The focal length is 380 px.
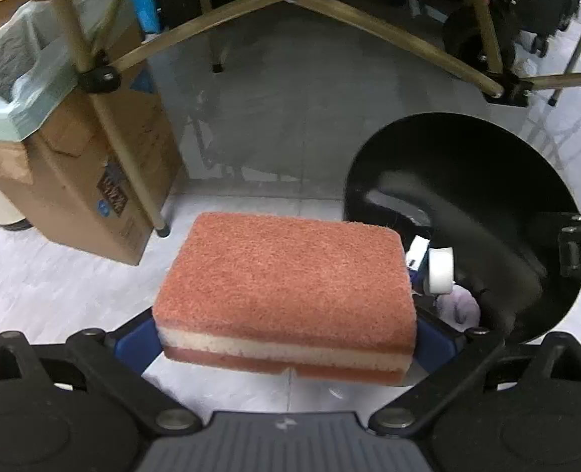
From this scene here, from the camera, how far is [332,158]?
0.649 meters

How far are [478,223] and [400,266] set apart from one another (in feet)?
1.033

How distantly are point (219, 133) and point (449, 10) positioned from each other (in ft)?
2.691

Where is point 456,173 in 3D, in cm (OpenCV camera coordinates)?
(17.9, -6.6, 37.0)

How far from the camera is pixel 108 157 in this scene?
418 mm

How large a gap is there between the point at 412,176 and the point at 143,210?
387 mm

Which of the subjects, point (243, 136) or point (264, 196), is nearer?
point (264, 196)

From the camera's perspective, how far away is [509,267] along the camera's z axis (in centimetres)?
36.7

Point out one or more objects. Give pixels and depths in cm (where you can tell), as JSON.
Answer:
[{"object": "pale green liner", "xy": [4, 93]}, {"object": "orange sponge", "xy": [285, 288], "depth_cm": 13.5}, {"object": "black round bin", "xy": [455, 173], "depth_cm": 37.0}, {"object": "white roll", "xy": [440, 271]}]

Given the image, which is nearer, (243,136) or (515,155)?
(515,155)

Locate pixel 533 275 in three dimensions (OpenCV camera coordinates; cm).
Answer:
(24.7, 4.3, 32.2)

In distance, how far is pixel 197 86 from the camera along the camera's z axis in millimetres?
759

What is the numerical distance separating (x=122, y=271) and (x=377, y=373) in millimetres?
516

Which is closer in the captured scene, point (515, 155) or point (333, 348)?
point (333, 348)

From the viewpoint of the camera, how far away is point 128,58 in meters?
0.298

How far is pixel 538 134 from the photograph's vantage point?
67.7 centimetres

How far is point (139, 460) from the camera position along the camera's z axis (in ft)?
0.158

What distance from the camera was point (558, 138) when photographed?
67.3 centimetres
